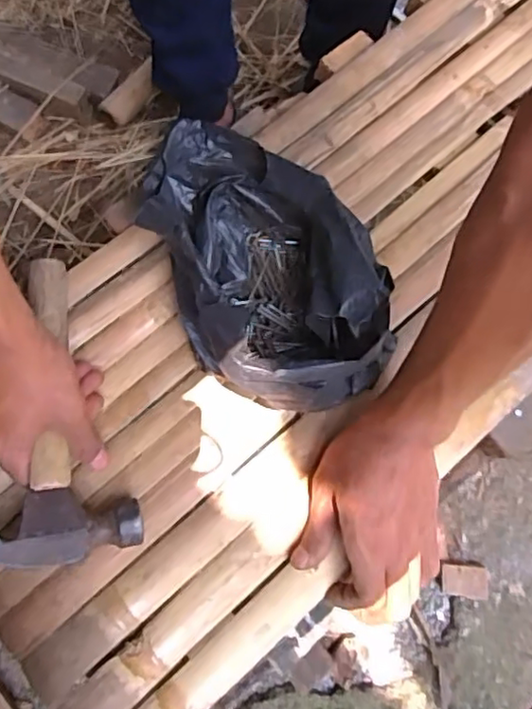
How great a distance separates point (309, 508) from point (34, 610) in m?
0.203

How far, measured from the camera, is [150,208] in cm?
44.3

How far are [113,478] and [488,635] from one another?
2.240ft

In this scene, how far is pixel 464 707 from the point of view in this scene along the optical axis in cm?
91.9

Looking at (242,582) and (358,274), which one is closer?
(358,274)

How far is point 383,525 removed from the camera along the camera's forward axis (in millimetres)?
432

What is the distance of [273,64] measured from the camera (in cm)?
103.3

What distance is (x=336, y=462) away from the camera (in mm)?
451

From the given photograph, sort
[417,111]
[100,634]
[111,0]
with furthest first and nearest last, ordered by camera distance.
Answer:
[111,0], [417,111], [100,634]

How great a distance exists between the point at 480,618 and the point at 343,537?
0.594 meters

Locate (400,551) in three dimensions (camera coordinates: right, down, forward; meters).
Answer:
(0.086, 0.125, 0.446)

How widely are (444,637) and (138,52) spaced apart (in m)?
1.039

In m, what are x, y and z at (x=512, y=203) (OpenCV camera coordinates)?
(0.112, -0.071, 0.286)

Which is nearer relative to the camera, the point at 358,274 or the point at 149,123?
the point at 358,274

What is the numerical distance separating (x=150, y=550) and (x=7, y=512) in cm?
10.7

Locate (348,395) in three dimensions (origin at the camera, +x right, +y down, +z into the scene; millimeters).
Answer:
(57, 25, 460)

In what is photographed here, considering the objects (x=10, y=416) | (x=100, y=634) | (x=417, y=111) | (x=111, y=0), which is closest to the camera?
(x=10, y=416)

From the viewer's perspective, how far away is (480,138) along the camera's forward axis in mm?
545

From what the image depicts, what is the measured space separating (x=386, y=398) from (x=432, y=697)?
2.168 feet

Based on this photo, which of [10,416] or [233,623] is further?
[233,623]

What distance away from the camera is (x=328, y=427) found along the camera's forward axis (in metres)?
0.486

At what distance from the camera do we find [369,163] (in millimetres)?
528

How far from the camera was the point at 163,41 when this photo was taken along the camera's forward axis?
0.754 m
